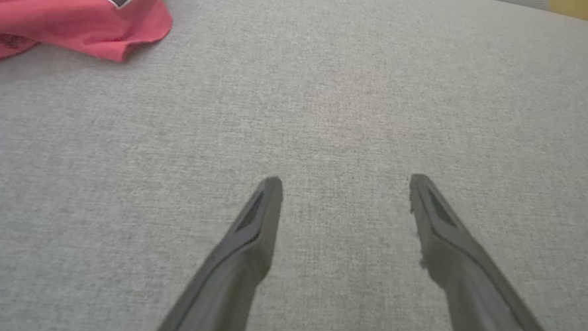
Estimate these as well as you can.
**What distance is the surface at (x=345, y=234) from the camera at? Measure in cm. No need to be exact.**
15 cm.

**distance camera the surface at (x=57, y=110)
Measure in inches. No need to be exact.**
7 in.

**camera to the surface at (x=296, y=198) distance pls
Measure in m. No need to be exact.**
0.16 m.

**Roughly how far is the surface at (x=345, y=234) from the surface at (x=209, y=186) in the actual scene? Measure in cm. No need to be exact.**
7 cm.

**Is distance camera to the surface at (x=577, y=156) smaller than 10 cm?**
No.

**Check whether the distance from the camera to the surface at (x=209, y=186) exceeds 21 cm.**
No.

